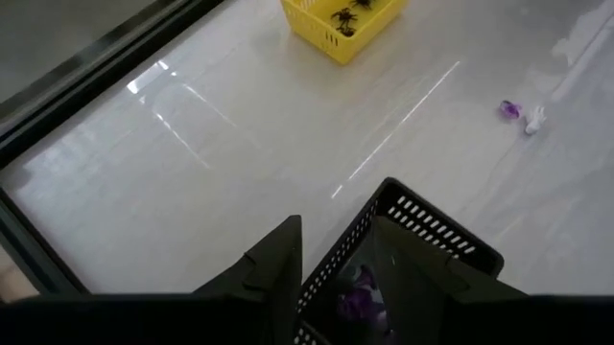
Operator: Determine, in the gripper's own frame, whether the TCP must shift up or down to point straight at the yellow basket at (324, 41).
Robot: Up.
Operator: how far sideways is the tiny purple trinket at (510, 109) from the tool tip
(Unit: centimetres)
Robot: 21.5 cm right.
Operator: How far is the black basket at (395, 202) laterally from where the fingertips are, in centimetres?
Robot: 6.6 cm right.
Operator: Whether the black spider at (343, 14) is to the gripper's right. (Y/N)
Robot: Y.
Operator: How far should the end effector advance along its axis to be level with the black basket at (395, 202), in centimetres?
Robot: 15.7 cm.
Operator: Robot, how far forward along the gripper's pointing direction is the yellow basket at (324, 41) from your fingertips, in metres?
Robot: 0.282 m.
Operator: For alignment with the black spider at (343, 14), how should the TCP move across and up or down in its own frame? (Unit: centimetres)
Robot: 3.2 cm right and 11.3 cm up.
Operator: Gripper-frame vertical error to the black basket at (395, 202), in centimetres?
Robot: 6.2 cm down.
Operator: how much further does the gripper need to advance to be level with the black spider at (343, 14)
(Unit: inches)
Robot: 13.5 in.
